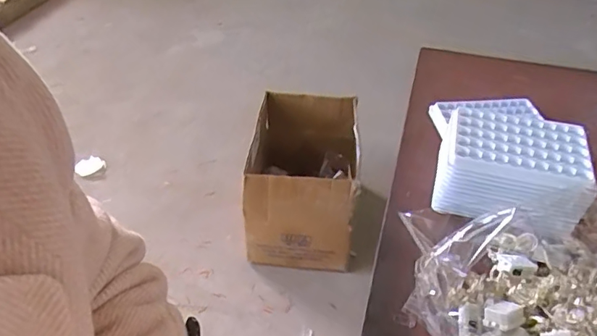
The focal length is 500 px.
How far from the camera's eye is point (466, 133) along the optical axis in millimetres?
494

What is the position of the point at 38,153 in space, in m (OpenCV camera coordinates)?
(-0.127, -0.007, 0.244)

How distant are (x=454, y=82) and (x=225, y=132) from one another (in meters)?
1.256

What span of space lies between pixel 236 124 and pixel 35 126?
163.0 centimetres

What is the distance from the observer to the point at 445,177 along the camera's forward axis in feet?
1.555

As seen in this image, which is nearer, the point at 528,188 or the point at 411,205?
the point at 528,188

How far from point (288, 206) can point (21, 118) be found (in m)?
0.988

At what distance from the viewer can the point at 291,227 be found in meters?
1.240

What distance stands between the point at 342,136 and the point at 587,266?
43.79 inches

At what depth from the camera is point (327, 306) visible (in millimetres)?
1270

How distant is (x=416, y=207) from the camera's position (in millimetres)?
510

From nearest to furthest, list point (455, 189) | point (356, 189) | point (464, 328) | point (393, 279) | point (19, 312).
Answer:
1. point (19, 312)
2. point (464, 328)
3. point (393, 279)
4. point (455, 189)
5. point (356, 189)

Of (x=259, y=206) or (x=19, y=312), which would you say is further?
(x=259, y=206)

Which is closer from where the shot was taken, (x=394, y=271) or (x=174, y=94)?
(x=394, y=271)

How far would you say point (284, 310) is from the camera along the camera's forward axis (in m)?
1.236

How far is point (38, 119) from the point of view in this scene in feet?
0.824

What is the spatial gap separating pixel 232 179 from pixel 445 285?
4.116ft

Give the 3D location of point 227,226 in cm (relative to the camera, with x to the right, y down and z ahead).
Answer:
(-20.2, 16.7, 143.4)

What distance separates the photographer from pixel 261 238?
1273 mm

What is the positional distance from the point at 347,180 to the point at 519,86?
1.631 feet

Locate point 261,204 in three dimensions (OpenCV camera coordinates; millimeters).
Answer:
(-88, 88, 1201)

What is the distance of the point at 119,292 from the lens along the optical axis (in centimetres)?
36.0

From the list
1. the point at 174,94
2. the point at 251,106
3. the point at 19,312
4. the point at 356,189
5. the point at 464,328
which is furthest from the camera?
the point at 174,94
